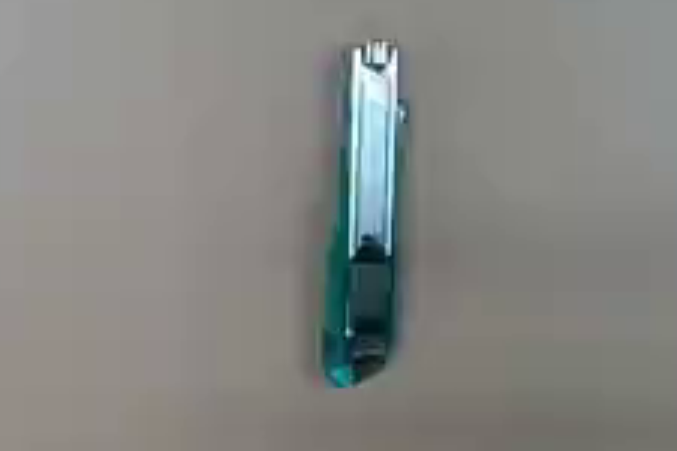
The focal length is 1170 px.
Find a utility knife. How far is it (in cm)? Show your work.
Position in the image: (371, 220)
Edges: (354, 387), (382, 40)
Apparent size = sqrt((382 - 354)^2 + (387 - 40)^2) = 348 px
True size: about 17.3 cm
Depth = focal length * true size / apparent size = 1170 * 17.3 / 348 = 58.2 cm
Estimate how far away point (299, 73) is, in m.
0.58
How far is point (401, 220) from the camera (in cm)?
59.0
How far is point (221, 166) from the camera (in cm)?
58.6
